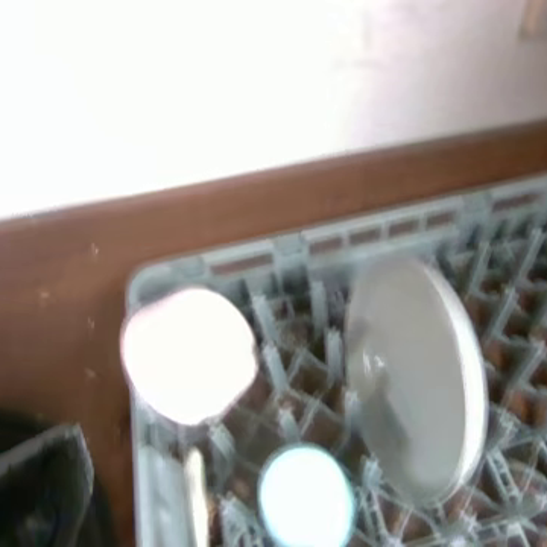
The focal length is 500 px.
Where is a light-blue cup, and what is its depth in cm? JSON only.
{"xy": [307, 506], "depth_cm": 33.4}
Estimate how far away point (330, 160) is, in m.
0.68
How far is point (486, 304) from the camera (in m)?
0.52
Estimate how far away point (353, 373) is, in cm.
45.9
